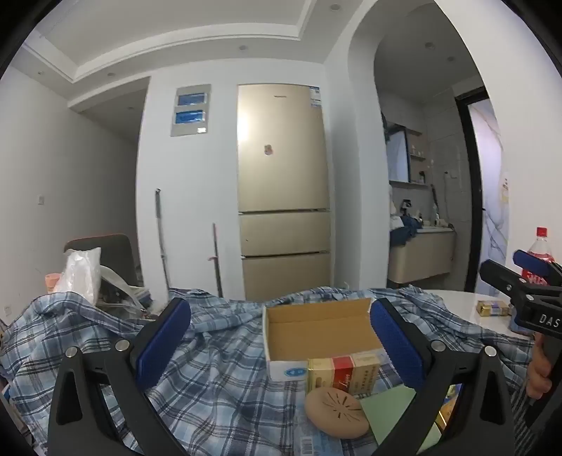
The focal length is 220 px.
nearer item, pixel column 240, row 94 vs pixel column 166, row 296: Pixel column 240, row 94
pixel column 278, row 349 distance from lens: 1 foot
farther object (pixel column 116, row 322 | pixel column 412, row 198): Pixel column 412, row 198
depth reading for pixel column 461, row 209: 5 feet
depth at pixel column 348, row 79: 4 feet
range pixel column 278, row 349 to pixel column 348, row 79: 6 feet
